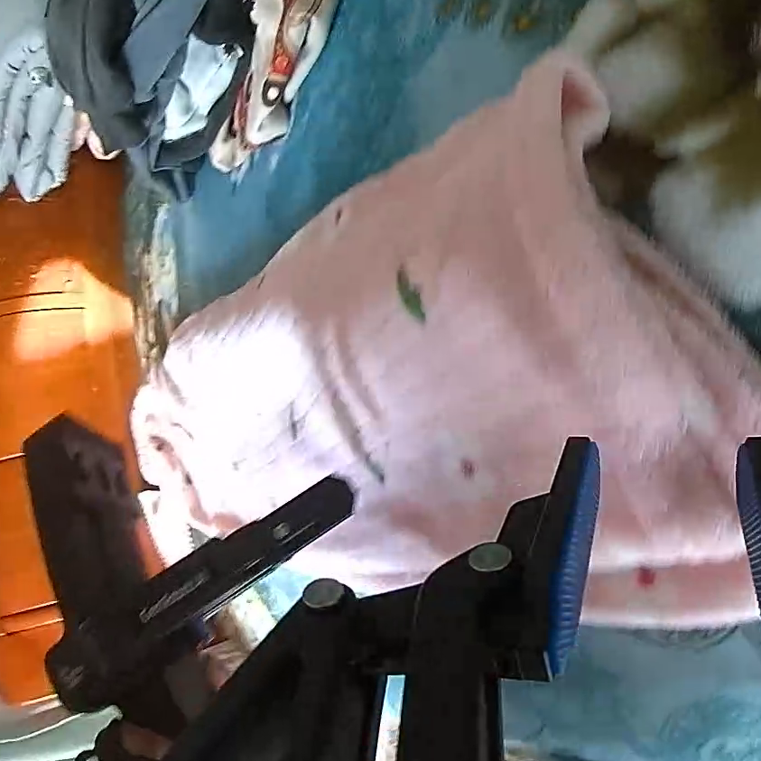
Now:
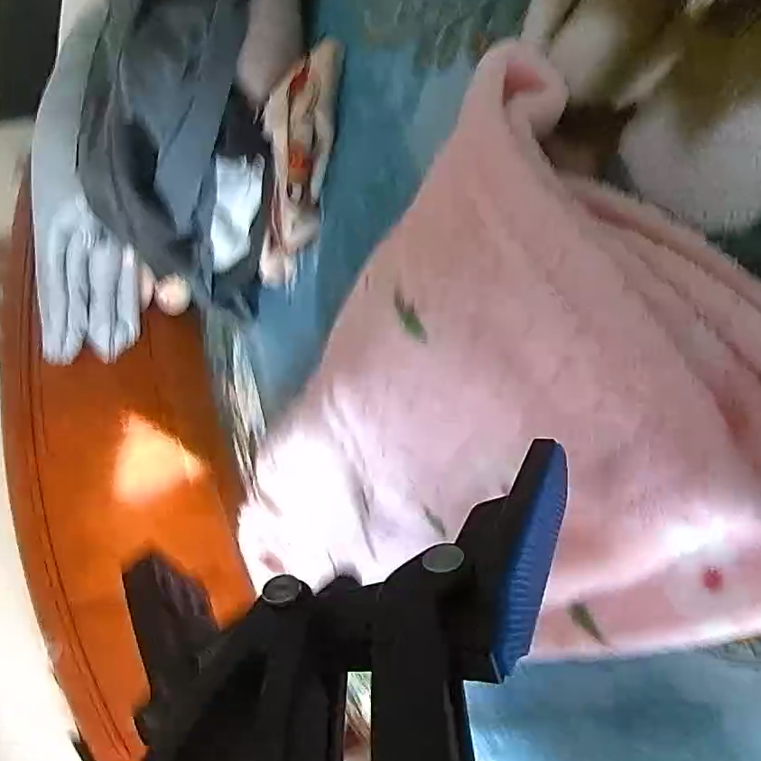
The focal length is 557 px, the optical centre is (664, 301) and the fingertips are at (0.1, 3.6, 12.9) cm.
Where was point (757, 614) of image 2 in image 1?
[684, 610]
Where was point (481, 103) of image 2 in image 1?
[540, 109]
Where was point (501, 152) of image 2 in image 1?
[550, 166]
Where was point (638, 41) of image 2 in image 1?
[697, 96]
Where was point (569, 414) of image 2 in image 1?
[555, 421]
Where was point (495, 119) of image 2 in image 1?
[551, 132]
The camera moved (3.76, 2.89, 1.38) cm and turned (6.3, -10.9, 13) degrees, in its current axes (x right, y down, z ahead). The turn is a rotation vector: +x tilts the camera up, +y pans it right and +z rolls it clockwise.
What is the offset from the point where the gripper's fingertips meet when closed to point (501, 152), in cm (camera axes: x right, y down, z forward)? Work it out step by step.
In image 1: (550, 166)
Lens distortion: small
With the camera's turn undone = (550, 166) rotated by (-6.3, 10.9, -13) degrees = (638, 247)
Shift in x = 638 − 501 = 137 px
Pixels from centre = 638 − 664 = -26 px
Depth = (focal length × move right − pixels from centre × move ahead) / shift = (557 × 3.76 − (-26) × 1.38) / 137 = (2094.32 − (-35.88)) / 137 = 2130.2 / 137 = 15.5 cm
Right of the camera ≈ -4.8 cm
Down from the camera ≈ -4.4 cm
From the fingertips = (right, down, depth) − fingertips = (-4.8, -4.4, 15.5) − (0.1, 3.6, 12.9) = (-4.9, -8.0, 2.6) cm
Would the fingertips close on that exact spot? no
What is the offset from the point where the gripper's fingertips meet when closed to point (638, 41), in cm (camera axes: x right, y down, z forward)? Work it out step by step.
In image 1: (697, 96)
Lens distortion: large, but it has little effect on this depth
With the camera's turn undone = (697, 96) rotated by (-6.3, 10.9, -13) degrees = (762, 145)
Shift in x = 762 − 638 = 124 px
Pixels from centre = 762 − 664 = 98 px
Depth = (focal length × move right − pixels from centre × move ahead) / shift = (557 × 3.76 − 98 × 1.38) / 124 = (2094.32 − 135.24) / 124 = 1959.08 / 124 = 15.8 cm
Right of the camera ≈ -0.8 cm
Down from the camera ≈ -8.0 cm
From the fingertips = (right, down, depth) − fingertips = (-0.8, -8.0, 15.8) − (0.1, 3.6, 12.9) = (-0.9, -11.6, 2.9) cm
Would the fingertips close on that exact spot? no
